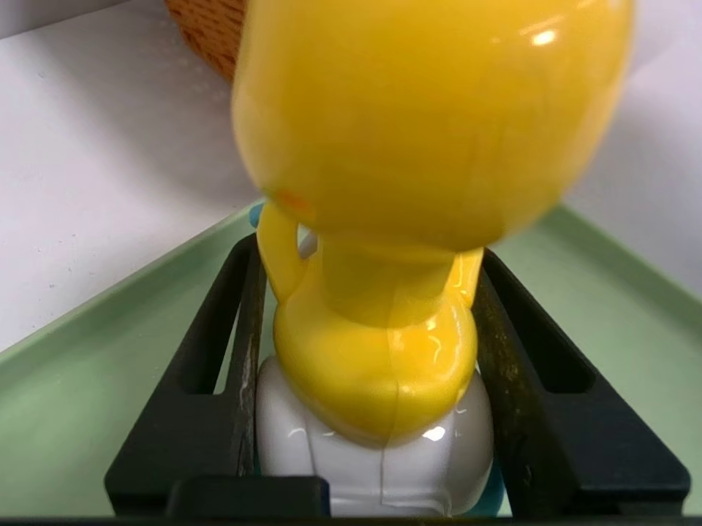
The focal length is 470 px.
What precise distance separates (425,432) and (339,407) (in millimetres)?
19

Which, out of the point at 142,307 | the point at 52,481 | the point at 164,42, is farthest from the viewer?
the point at 164,42

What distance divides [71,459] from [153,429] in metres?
0.064

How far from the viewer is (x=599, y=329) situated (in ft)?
0.561

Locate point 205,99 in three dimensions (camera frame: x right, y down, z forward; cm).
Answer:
(-6.8, -7.6, 21.6)

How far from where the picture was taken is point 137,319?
0.146 metres

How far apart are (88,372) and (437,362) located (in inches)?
4.13

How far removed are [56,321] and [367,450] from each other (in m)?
0.100

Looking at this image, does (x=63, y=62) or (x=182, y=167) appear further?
(x=63, y=62)

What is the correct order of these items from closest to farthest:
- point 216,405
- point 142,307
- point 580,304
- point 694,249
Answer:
1. point 216,405
2. point 142,307
3. point 580,304
4. point 694,249

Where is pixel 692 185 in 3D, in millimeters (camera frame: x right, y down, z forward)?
(159, -36, 227)

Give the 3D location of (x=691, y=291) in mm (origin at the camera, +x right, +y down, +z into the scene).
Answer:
(132, 11, 189)

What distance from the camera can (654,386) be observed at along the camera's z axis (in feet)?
0.529

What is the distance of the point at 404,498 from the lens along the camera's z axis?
9.2 cm

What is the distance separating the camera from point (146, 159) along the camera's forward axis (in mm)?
190

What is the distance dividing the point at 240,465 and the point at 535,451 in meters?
0.052

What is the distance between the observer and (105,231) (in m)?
0.166

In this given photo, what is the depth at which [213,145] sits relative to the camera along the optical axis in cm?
20.0

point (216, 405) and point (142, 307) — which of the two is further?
point (142, 307)

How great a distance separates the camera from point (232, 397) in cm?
8.5

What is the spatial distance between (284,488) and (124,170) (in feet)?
0.520

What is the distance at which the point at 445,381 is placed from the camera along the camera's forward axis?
9.0 cm
